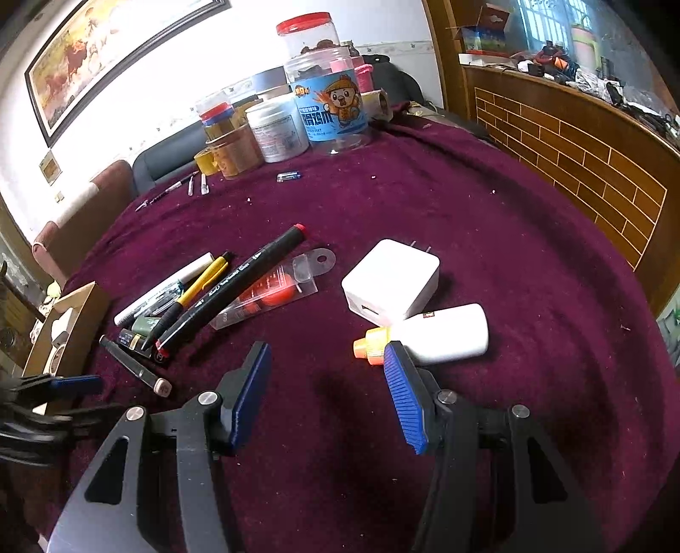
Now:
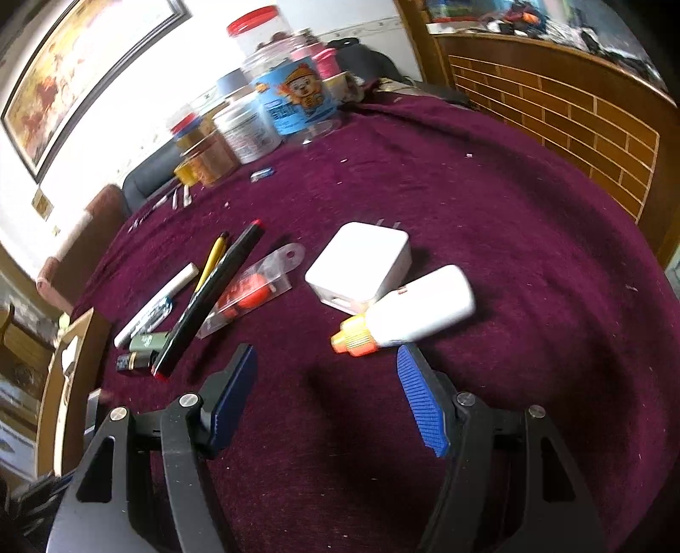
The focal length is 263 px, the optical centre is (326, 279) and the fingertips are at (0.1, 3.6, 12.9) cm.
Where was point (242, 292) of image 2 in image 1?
[268, 289]
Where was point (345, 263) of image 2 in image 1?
[381, 277]
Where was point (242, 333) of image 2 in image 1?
[260, 329]
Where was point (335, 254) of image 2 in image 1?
[371, 266]
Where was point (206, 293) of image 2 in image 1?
[231, 286]
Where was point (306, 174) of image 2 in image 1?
[334, 184]
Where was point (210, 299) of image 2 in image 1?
[233, 291]
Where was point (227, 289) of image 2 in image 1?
[254, 284]
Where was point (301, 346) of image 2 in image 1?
[323, 349]
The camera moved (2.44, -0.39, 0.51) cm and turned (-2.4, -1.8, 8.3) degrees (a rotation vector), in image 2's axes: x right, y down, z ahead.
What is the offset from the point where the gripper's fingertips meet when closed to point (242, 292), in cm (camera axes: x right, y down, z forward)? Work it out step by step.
Match in image 1: (268, 289)
Lens distortion: small
Without the rotation = (268, 289) rotated by (2.4, 1.8, -8.3) degrees = (278, 286)
Shift in x = 278 - 242 = 36 px
Pixels from centre = 278 - 326 = -48 px
Depth = (focal length · move right - pixels from centre · move ahead) / shift = (263 · 2.44 - (-48) · 0.51) / 36 = (641.72 - (-24.48)) / 36 = 666.2 / 36 = 18.5 cm
Right of the camera ≈ -6.1 cm
Down from the camera ≈ 1.0 cm
Offset = (right, down, depth) - fingertips = (-6.1, 1.0, 18.5) - (0.1, 3.6, 12.9) = (-6.2, -2.6, 5.6) cm
If I closed now, would that point be between the fingertips? no
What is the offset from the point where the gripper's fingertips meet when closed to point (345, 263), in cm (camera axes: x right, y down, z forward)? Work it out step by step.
Match in image 1: (381, 277)
Lens distortion: small
Without the rotation = (381, 277) rotated by (2.4, 1.8, -8.3) degrees = (388, 257)
Shift in x = 388 - 345 = 43 px
Pixels from centre = 388 - 326 = 62 px
Depth = (focal length · move right - pixels from centre · move ahead) / shift = (263 · 2.44 - 62 · 0.51) / 43 = (641.72 - 31.62) / 43 = 610.1 / 43 = 14.2 cm
Right of the camera = (x - centre x) · depth / focal length = (345 - 326) · 14.2 / 263 = 1.0 cm
Down from the camera = (y - centre y) · depth / focal length = (263 - 279) · 14.2 / 263 = -0.9 cm
Offset = (right, down, depth) - fingertips = (1.0, -0.9, 14.2) - (0.1, 3.6, 12.9) = (0.9, -4.5, 1.3) cm
If I closed now, would that point be between the fingertips? no
